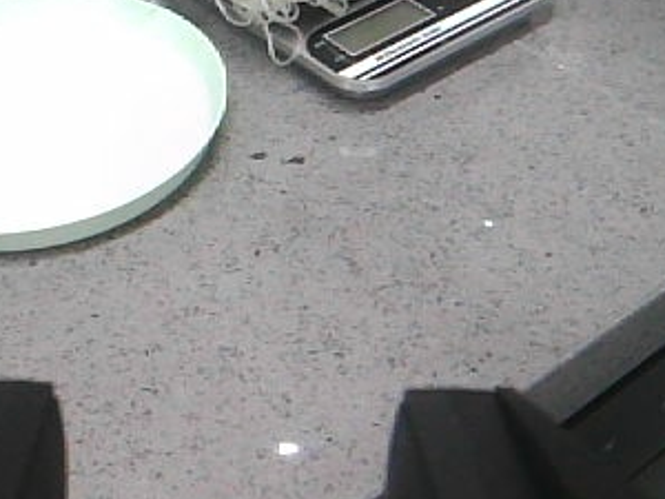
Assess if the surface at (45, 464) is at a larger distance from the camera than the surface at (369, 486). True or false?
false

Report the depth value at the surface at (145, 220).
Roughly 446 millimetres.

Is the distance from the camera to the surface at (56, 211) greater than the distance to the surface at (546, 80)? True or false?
false

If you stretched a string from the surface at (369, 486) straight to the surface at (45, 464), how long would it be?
I'd say 264 millimetres.

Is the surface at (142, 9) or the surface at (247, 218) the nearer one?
The surface at (247, 218) is nearer the lens.

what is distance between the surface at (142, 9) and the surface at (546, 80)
It comes to 198 millimetres.

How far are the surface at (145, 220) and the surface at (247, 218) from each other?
It comes to 42 millimetres.

